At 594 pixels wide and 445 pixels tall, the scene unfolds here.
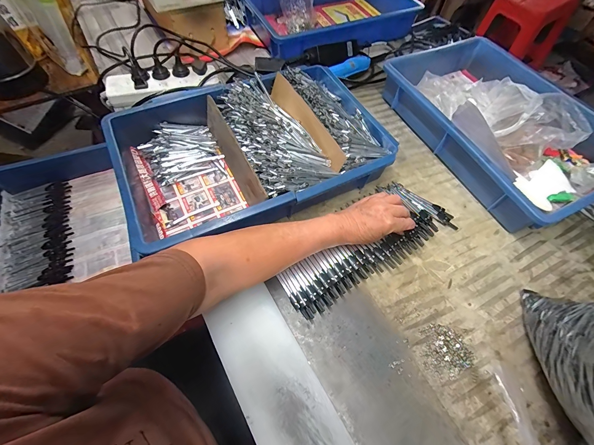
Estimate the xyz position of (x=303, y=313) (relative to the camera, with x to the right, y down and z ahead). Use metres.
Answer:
(0.009, 0.129, 0.381)

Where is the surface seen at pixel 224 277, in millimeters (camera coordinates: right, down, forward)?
(-80, 60, 296)

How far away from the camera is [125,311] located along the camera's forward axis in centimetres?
20.6

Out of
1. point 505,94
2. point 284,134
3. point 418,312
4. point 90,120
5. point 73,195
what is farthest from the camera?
point 90,120

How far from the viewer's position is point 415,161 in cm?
54.0

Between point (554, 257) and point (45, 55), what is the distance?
1253mm

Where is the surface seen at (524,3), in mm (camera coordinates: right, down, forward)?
(1054, -1015, 1250)

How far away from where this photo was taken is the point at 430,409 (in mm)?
334

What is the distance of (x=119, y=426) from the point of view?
0.724 ft

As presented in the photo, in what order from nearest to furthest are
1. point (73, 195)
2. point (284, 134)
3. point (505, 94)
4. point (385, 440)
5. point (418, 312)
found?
point (385, 440)
point (418, 312)
point (284, 134)
point (505, 94)
point (73, 195)

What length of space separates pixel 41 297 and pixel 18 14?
0.88 meters

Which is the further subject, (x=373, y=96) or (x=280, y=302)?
(x=373, y=96)

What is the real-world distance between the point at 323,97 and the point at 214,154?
0.22m

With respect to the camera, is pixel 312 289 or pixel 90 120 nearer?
pixel 312 289

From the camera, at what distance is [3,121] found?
3.867ft

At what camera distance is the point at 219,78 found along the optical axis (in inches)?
23.35

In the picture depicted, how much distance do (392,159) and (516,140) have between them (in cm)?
26.7

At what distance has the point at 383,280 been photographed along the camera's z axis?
0.41m

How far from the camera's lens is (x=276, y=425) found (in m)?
0.31

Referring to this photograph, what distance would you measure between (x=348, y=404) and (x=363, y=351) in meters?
0.07

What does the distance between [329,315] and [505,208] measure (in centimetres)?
35.5

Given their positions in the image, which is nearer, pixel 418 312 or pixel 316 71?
pixel 418 312

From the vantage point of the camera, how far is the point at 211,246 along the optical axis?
0.29 metres
